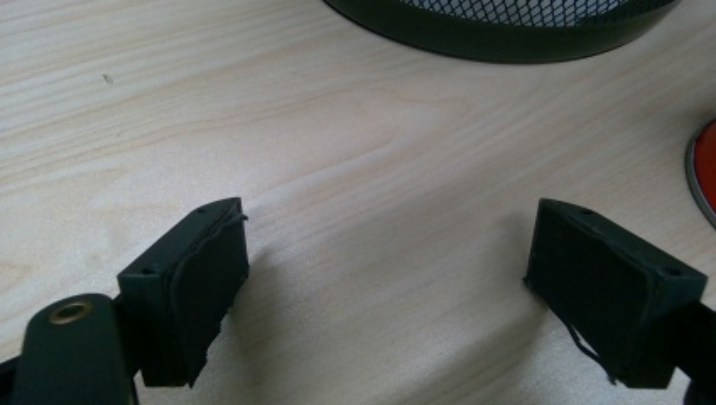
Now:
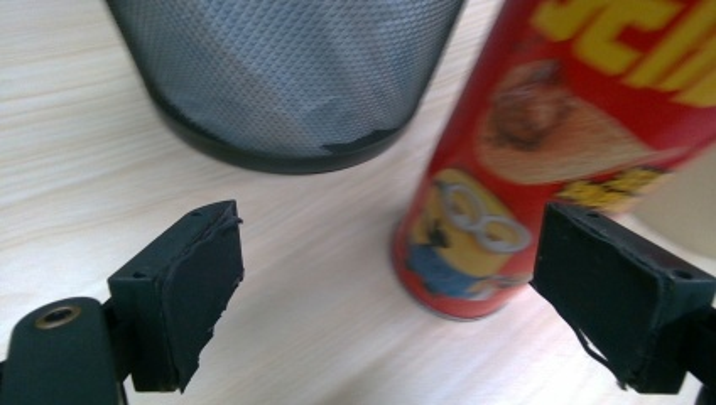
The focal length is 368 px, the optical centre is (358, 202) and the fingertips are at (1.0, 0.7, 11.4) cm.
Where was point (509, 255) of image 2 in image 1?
out of view
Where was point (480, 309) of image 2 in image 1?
out of view
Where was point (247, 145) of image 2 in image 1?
[453, 12]
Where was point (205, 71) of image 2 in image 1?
out of view
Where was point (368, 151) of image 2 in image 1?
[631, 26]
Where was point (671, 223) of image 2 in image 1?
out of view
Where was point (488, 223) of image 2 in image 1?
out of view
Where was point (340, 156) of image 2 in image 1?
[591, 31]
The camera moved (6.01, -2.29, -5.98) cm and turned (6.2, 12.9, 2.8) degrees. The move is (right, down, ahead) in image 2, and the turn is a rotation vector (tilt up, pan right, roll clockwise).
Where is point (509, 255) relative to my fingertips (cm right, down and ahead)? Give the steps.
In image 1: out of view, so can't triangulate
Depth ≈ 12.8 cm
Right of the camera = (x - centre x) × depth / focal length = (509 - 358) × 12.8 / 368 = 5.3 cm
Down from the camera = (y - centre y) × depth / focal length = (255 - 202) × 12.8 / 368 = 1.8 cm
Offset = (right, down, depth) - fingertips = (5.3, 1.8, 12.8) - (1.0, 0.7, 11.4) = (4.3, 1.1, 1.4) cm
Would closing now pinch that exact spot? maybe
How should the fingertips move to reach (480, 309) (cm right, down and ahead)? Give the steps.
In image 1: out of view, so can't triangulate
Depth ≈ 16.5 cm
Right of the camera = (x - centre x) × depth / focal length = (480 - 358) × 16.5 / 368 = 5.5 cm
Down from the camera = (y - centre y) × depth / focal length = (309 - 202) × 16.5 / 368 = 4.8 cm
Offset = (right, down, depth) - fingertips = (5.5, 4.8, 16.5) - (1.0, 0.7, 11.4) = (4.5, 4.1, 5.1) cm
Would closing now pinch that exact spot? no
